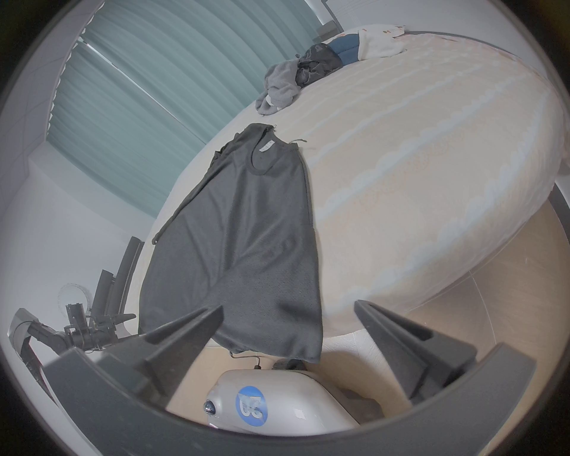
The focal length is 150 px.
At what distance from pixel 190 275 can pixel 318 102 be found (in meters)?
0.403

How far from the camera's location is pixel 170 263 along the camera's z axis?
29.6cm

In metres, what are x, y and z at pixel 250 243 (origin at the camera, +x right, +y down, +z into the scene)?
(-0.035, 0.016, 0.158)

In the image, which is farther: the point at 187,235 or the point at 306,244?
the point at 187,235

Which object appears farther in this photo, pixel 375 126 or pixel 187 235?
pixel 187 235

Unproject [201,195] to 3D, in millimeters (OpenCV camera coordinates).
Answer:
(-220, -86, 373)

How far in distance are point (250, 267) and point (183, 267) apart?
18.0cm

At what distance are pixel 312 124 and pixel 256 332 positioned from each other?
291mm

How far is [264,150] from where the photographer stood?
0.878 ft

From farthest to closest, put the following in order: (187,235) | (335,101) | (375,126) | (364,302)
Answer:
(187,235) > (335,101) > (375,126) > (364,302)

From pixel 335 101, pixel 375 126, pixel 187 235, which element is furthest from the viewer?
pixel 187 235

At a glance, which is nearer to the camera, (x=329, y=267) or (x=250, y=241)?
(x=329, y=267)

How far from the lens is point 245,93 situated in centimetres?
116.4

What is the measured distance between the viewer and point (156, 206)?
1.968 metres

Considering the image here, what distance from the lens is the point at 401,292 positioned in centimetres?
9.1

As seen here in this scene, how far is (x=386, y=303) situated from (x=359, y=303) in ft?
0.103

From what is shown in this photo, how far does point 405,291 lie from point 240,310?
139 mm

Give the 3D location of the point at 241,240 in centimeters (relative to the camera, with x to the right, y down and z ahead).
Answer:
(-4.9, 1.4, 17.2)

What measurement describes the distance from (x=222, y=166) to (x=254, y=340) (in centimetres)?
39.3

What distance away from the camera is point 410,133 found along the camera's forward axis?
0.108m

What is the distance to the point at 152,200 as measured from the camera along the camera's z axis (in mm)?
1869

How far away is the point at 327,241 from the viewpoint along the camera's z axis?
118 millimetres

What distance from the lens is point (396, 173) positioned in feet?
0.341
